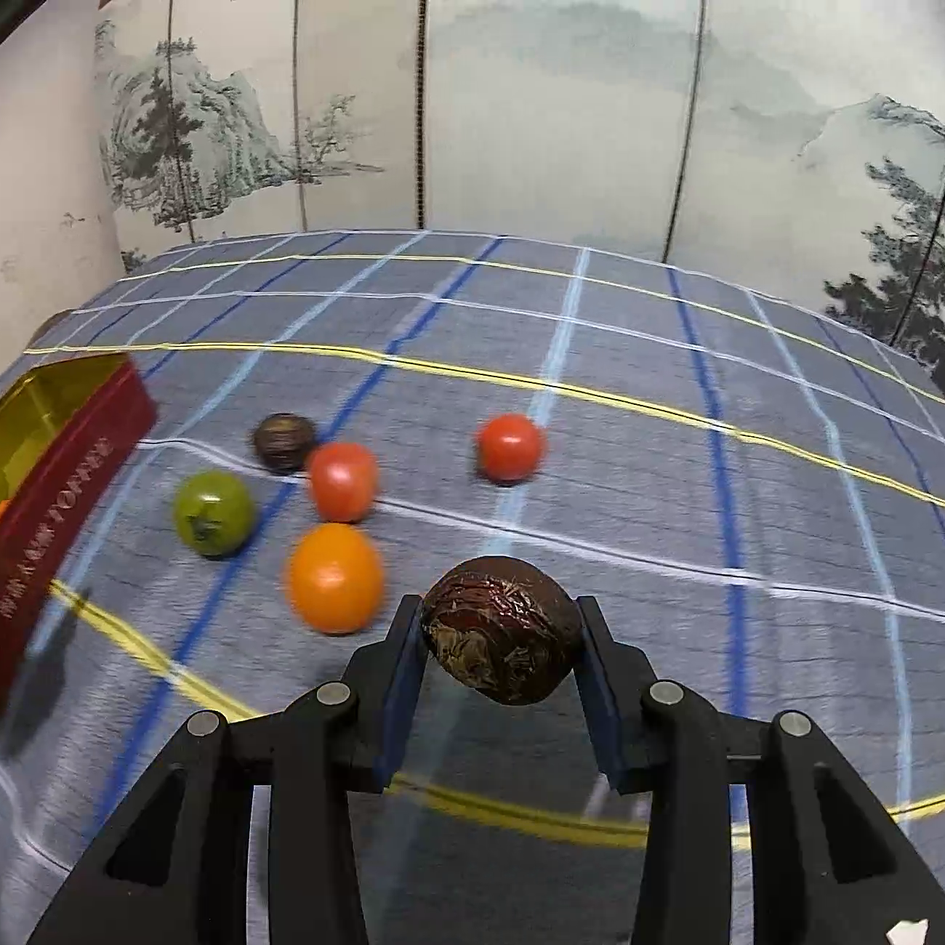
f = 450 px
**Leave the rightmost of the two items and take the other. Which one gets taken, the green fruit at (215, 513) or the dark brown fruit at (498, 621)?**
the green fruit

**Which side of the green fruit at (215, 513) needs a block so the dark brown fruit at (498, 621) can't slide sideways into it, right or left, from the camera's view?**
right

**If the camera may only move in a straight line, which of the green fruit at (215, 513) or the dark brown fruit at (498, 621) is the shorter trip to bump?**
the dark brown fruit

